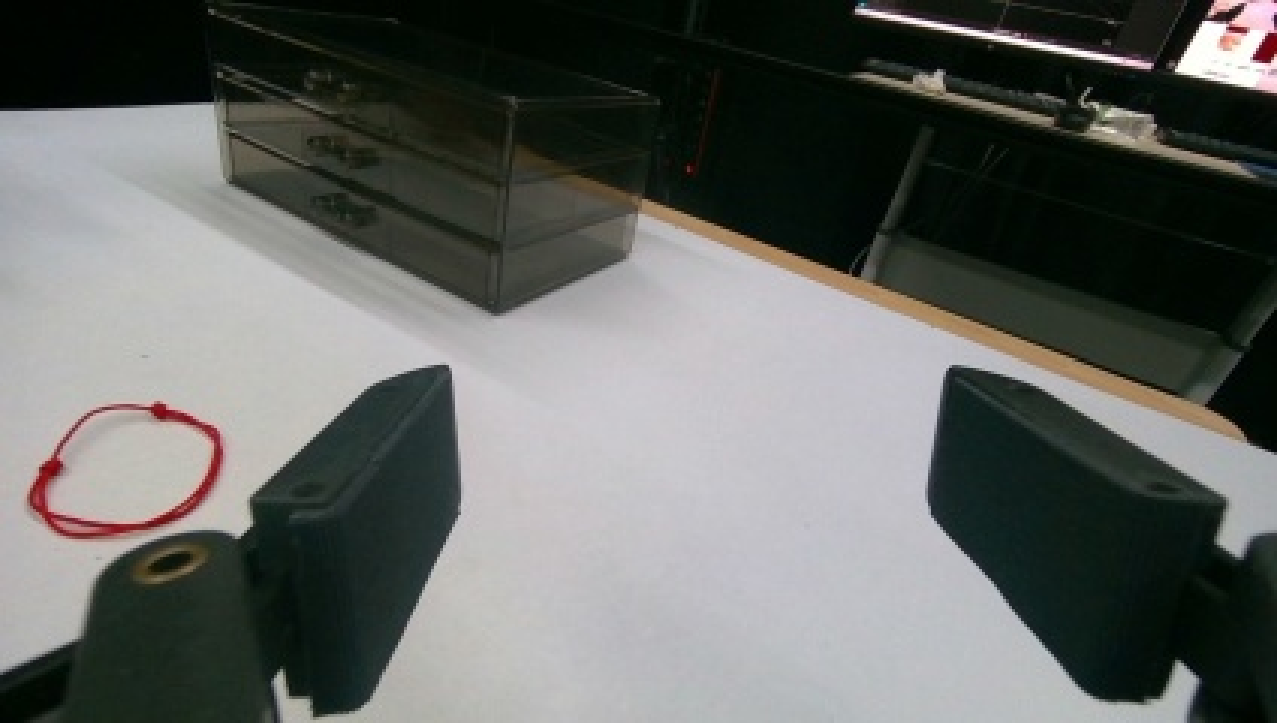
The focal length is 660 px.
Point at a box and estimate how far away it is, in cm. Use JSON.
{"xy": [459, 155], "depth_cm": 31.1}
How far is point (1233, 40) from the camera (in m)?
1.273
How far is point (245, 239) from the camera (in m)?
0.358
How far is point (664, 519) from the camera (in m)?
0.232
